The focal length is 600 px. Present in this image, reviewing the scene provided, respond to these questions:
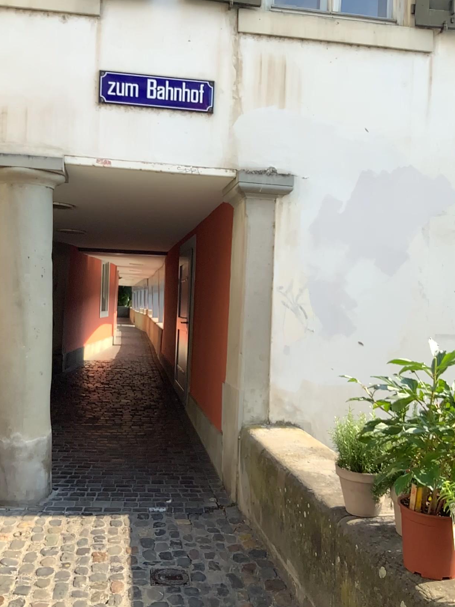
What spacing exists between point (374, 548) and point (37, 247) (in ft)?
9.04

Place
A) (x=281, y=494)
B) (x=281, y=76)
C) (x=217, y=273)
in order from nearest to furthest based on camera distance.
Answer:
(x=281, y=494)
(x=281, y=76)
(x=217, y=273)

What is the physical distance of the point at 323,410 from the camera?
413 cm

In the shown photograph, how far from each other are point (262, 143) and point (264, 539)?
8.33 ft

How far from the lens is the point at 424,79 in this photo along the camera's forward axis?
4337 mm

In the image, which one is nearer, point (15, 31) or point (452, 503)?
point (452, 503)

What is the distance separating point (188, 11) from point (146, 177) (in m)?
1.11

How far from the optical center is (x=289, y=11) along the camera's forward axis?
13.8ft

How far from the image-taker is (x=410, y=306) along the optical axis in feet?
14.2

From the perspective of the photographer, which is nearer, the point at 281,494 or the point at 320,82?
the point at 281,494

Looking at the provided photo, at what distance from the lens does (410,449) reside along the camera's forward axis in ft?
6.39

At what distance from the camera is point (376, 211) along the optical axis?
4267 mm

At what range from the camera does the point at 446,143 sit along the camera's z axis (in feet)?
14.3

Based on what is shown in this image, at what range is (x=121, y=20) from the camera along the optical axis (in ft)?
12.9

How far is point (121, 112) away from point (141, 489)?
102 inches

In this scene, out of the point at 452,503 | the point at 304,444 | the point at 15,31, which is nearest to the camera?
the point at 452,503

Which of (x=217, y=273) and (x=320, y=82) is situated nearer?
(x=320, y=82)

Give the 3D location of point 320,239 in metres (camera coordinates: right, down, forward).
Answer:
(0.65, -0.44, 4.19)

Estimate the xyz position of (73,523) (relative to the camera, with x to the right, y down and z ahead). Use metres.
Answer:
(-0.93, 1.33, 3.58)

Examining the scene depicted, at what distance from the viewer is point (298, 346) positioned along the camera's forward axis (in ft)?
13.6

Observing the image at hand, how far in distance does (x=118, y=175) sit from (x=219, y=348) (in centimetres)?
157

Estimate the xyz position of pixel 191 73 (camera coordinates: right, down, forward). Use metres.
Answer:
(-0.24, -1.52, 4.01)

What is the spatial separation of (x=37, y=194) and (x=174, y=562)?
2397 millimetres
